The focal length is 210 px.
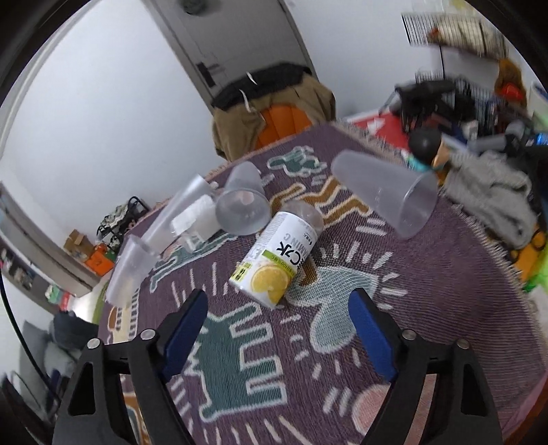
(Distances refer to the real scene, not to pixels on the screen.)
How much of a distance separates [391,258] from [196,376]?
0.948 feet

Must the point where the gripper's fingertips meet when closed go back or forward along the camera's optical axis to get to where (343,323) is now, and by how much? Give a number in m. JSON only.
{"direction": "forward", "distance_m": 0.074}

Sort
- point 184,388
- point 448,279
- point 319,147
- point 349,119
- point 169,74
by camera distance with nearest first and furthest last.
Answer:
point 448,279 → point 184,388 → point 319,147 → point 349,119 → point 169,74

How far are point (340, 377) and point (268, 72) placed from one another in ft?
3.538

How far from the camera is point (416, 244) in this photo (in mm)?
218

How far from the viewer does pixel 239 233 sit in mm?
333

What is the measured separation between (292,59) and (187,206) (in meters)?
1.525

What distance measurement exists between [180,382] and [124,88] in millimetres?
1823

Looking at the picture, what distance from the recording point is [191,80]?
1128 mm

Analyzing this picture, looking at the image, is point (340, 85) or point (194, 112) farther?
point (194, 112)

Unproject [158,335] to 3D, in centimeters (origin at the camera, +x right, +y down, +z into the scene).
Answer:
(-4.7, 4.0, 6.8)

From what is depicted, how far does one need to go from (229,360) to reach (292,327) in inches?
3.51

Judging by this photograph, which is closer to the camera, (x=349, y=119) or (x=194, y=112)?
(x=349, y=119)

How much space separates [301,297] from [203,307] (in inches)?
6.25

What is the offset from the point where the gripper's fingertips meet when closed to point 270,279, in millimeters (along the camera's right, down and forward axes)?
(-9, 8, 86)

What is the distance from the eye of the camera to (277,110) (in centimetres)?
85.8

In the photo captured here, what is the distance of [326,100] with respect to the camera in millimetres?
769

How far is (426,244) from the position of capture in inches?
8.30

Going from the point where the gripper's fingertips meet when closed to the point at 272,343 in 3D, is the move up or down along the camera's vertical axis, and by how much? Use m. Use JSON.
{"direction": "down", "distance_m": 0.087}

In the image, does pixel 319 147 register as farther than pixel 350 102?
No

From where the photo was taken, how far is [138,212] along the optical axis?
5.422 ft

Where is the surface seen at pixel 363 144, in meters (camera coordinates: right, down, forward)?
(0.175, -0.184, 0.374)

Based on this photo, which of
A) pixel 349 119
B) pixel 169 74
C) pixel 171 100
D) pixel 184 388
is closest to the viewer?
pixel 184 388

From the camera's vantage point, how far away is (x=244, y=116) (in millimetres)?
862

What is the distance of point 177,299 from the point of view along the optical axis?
316 millimetres

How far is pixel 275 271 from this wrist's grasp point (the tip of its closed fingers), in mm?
89

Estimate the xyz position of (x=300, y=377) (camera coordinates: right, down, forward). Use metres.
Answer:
(0.024, 0.148, 0.185)
